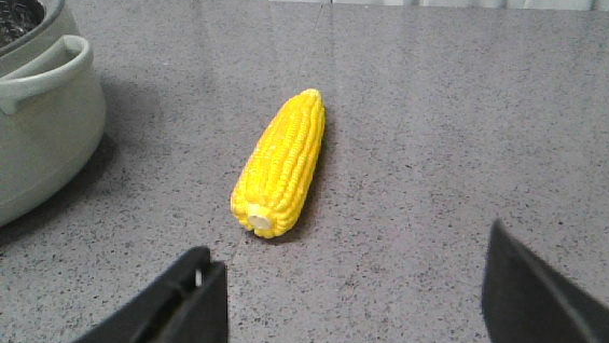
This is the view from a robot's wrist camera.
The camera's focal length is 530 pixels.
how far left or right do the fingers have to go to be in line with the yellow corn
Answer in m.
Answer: Left by 0.054 meters.
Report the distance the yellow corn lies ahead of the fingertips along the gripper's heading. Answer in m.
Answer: 0.230 meters.
